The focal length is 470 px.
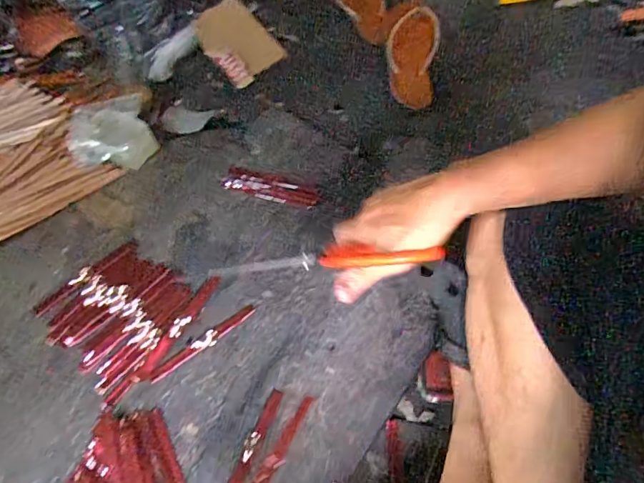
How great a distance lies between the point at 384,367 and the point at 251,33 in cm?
64.4

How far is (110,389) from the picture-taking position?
53.6 cm

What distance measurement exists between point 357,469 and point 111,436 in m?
0.267

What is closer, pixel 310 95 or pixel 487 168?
pixel 487 168

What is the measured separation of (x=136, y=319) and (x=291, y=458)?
0.250 metres

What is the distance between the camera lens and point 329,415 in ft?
1.718

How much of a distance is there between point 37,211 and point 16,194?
1.72 inches

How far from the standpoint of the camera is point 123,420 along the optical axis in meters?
0.516

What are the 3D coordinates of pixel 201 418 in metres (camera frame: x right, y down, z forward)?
(-0.135, 0.198, 0.526)

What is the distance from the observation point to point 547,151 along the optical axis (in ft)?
1.231

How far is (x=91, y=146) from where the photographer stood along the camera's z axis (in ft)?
2.353

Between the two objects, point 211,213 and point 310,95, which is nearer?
point 211,213

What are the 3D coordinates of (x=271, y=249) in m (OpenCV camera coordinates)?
(-0.067, 0.011, 0.627)

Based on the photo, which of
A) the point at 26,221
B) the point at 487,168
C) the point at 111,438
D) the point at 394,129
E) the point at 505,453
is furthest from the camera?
the point at 394,129

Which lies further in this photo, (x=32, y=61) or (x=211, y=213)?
(x=32, y=61)

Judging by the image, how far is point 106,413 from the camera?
52.0 cm

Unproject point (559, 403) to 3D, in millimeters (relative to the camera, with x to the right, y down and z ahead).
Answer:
(208, 142, 411)

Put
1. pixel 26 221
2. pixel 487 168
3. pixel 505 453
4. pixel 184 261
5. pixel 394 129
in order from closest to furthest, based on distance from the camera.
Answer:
pixel 487 168 → pixel 505 453 → pixel 184 261 → pixel 26 221 → pixel 394 129

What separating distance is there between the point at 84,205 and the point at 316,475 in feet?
1.647

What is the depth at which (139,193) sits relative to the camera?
27.20 inches

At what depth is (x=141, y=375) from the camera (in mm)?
545

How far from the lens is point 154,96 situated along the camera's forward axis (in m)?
0.814

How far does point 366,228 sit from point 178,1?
0.657 metres
